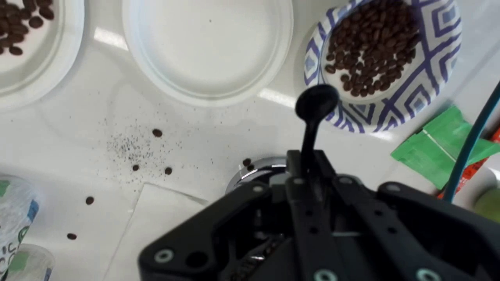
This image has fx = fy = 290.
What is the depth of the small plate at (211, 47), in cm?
26.8
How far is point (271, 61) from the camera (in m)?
0.280
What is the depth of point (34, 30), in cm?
25.0
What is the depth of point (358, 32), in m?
0.282
